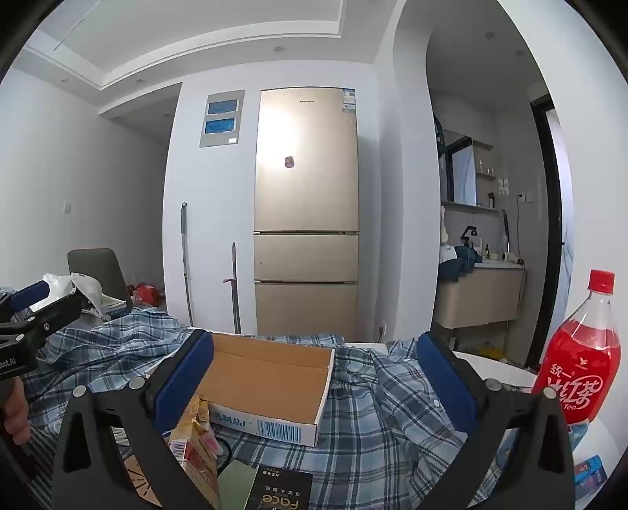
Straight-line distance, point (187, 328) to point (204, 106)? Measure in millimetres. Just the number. 1899
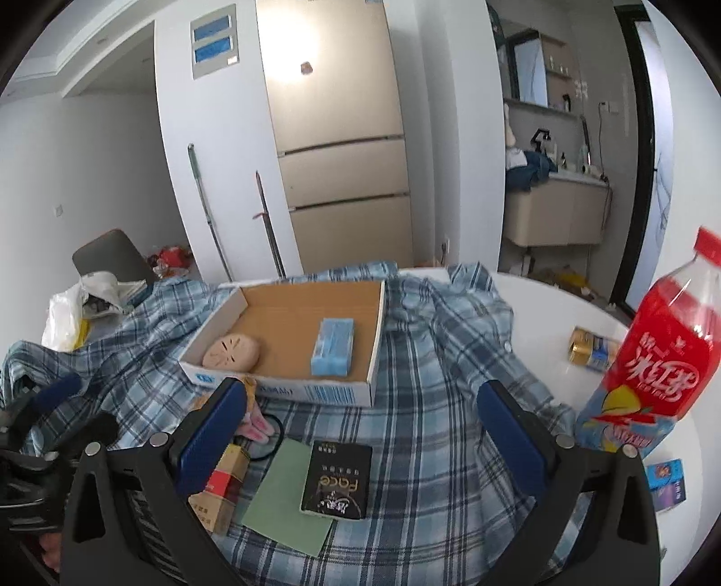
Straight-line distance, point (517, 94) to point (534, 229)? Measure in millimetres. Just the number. 926
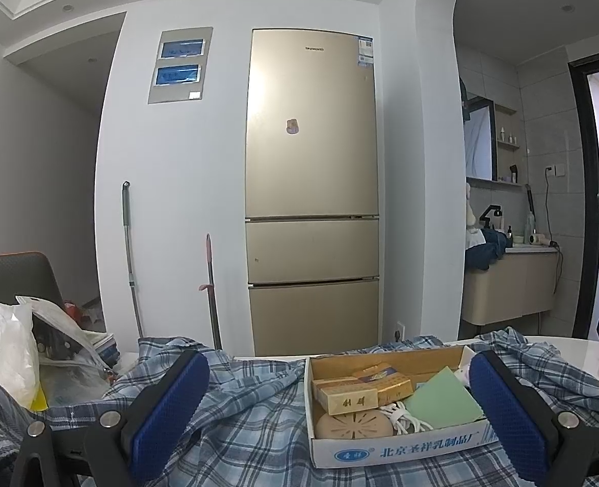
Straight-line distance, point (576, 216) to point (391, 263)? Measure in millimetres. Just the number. 1353
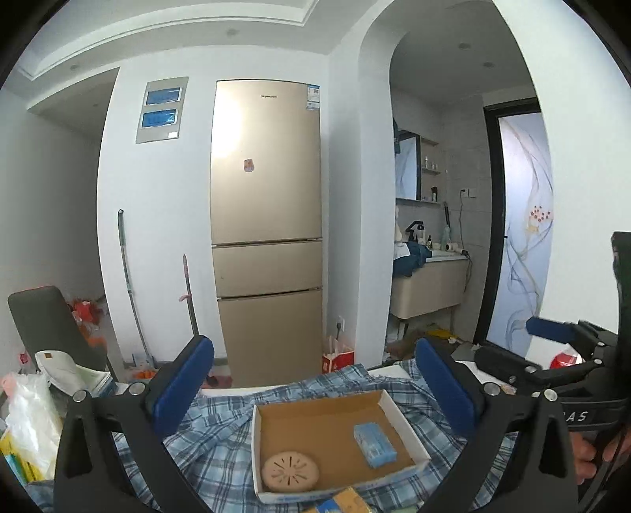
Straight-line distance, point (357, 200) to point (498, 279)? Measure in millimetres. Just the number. 1401
